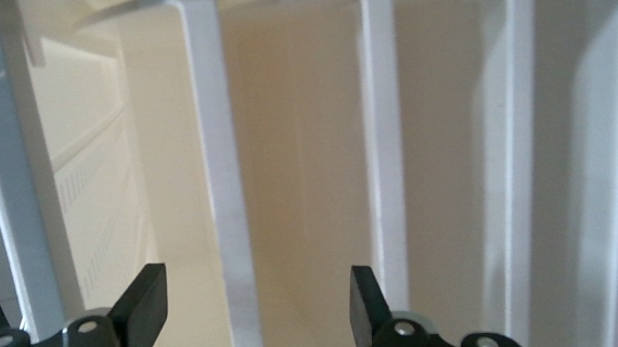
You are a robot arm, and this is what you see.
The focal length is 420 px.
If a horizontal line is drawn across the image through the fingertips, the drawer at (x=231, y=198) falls above it.
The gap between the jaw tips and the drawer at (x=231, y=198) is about 4.5 centimeters.
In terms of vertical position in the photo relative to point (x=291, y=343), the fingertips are further up.
